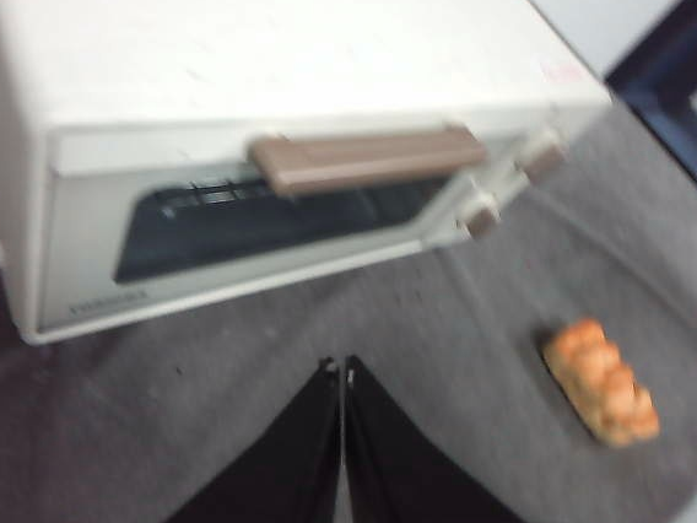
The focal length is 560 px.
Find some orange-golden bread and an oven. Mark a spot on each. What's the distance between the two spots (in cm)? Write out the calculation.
Orange-golden bread: at (601, 381), depth: about 46.4 cm
Oven: at (248, 92), depth: about 22.8 cm
Offset across the image: about 30.9 cm
Depth offset = 46.4 - 22.8 = 23.6 cm
Total distance = sqrt(offset across the image^2 + depth offset^2) = sqrt(30.9^2 + 23.6^2) = 38.9 cm
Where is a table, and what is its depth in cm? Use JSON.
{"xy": [248, 350], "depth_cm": 38.7}
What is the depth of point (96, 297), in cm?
29.9
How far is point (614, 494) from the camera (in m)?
0.456
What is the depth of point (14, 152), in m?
0.208
